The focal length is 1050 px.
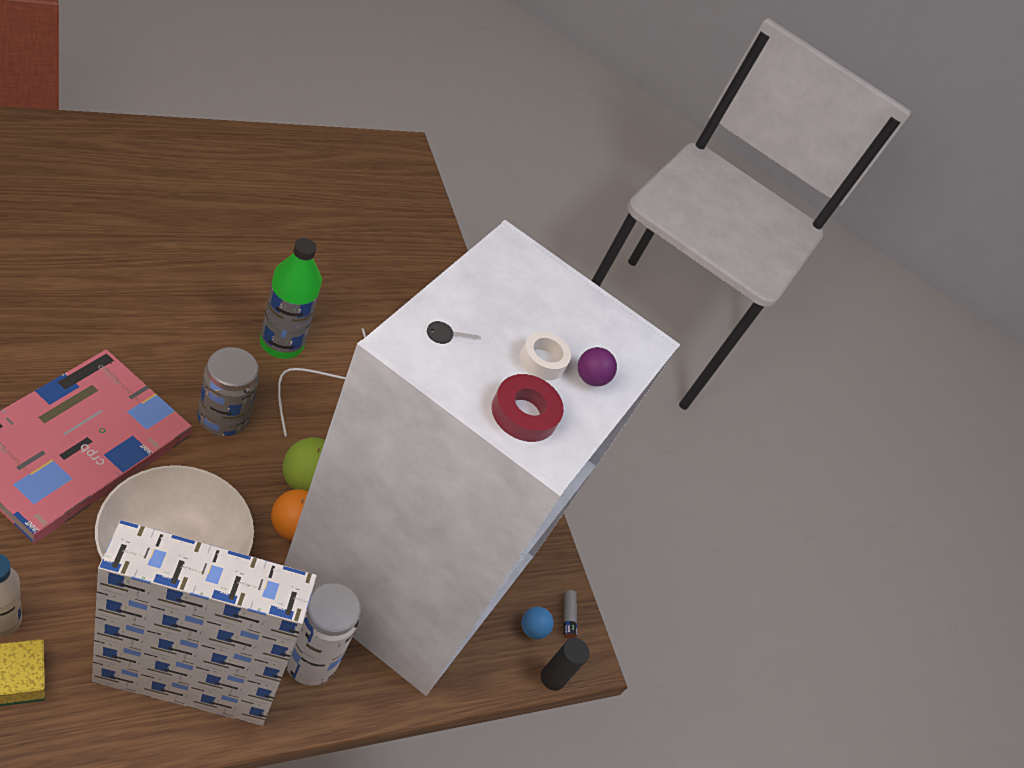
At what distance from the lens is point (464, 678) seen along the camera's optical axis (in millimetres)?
1345

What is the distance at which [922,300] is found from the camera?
3.55 m

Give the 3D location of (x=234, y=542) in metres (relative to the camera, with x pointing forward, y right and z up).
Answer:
(1.330, -0.353, -0.202)

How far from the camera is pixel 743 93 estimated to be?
2691mm

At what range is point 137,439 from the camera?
1.38 m

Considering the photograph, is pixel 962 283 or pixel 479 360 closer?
pixel 479 360

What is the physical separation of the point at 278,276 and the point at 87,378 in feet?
0.95

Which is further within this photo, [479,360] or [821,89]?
[821,89]

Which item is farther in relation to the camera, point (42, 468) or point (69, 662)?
point (42, 468)

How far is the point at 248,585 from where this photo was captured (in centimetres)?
103.0

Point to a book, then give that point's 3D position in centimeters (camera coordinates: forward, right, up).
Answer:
[79, 442], at (134.8, -55.7, -7.5)

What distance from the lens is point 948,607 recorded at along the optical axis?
2.73 meters

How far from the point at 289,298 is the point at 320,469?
393 millimetres

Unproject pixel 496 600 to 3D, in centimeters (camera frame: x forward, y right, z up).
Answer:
(142.3, -2.1, -29.4)

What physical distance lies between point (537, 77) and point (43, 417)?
2.62 m

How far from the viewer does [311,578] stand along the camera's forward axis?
41.58 inches

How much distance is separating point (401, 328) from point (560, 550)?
1.964 feet

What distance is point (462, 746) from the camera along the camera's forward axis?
208.3cm
